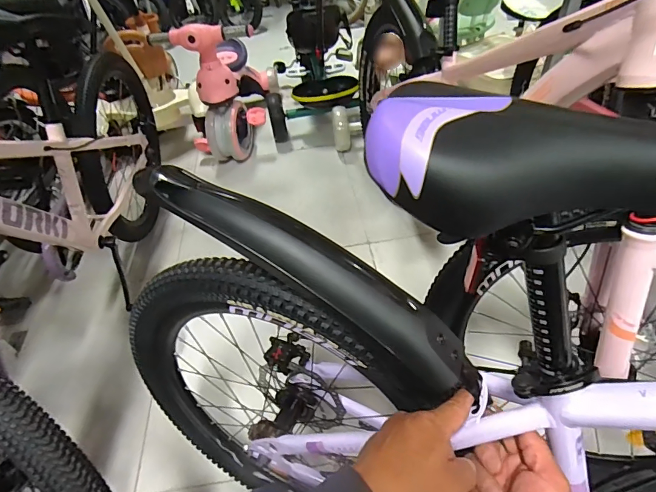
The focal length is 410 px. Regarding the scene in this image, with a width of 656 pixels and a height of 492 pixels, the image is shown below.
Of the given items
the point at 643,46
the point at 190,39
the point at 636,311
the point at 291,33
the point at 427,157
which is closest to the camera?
the point at 427,157

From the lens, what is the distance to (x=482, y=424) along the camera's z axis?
39.7 centimetres

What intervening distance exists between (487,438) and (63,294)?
4.020 ft

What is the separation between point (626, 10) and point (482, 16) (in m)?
1.147

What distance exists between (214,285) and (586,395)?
0.385 meters

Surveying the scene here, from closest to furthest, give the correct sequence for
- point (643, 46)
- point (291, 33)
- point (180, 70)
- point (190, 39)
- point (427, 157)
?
point (427, 157), point (643, 46), point (190, 39), point (291, 33), point (180, 70)

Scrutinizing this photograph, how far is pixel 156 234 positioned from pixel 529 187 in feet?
4.233

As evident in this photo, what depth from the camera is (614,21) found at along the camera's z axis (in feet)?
1.540

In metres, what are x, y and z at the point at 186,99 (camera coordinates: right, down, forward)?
(-0.519, -0.539, 1.489)

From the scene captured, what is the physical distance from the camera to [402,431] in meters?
0.345

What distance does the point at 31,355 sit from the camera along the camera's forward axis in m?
1.048

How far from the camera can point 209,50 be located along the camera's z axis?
4.044ft

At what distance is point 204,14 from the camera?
7.500ft

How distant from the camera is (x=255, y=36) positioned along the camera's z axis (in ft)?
7.352

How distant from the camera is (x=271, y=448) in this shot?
21.83 inches

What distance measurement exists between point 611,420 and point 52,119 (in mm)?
1047

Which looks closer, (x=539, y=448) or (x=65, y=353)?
(x=539, y=448)

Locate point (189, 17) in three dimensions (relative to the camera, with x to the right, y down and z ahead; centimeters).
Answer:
(-75.0, -123.6, 219.9)

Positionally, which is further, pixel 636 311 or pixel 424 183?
pixel 636 311

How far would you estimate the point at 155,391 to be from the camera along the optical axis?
27.87 inches

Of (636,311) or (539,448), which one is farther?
(636,311)

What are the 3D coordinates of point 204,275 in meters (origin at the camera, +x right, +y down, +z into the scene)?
(-0.145, 0.035, 0.475)

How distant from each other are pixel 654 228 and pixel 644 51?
19.4 centimetres
